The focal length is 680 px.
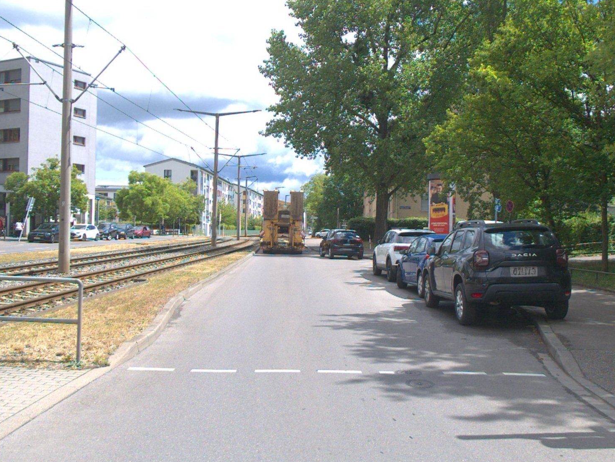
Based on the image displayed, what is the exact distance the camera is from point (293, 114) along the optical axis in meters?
42.5

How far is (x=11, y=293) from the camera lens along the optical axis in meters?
15.9

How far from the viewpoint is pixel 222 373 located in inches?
292

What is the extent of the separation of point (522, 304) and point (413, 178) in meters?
33.3

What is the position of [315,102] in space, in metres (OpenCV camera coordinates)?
(0.54, -7.89, 43.57)

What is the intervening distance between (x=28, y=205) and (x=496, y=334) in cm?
5145

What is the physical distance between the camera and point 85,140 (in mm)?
72176

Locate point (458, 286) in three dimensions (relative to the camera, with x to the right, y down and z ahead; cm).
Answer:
(267, 93, 1200)

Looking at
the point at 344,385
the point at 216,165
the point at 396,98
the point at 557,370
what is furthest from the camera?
the point at 216,165

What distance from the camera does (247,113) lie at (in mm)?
51624

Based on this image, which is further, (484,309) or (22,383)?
(484,309)

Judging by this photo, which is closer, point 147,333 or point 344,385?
point 344,385

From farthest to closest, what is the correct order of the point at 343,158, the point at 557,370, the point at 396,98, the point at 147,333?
the point at 343,158 → the point at 396,98 → the point at 147,333 → the point at 557,370

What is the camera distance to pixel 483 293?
10937mm

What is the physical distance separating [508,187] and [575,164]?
4.24 metres

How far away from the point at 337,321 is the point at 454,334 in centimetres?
217

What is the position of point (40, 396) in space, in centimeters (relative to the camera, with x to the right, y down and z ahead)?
(-242, 143, 615)

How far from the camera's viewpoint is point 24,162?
66.0m

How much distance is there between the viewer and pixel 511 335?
10326 millimetres

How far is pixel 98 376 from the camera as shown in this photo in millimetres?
7054

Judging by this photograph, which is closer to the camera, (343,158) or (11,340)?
(11,340)

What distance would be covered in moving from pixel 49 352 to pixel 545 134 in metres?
20.5

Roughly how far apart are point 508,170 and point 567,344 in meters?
15.3
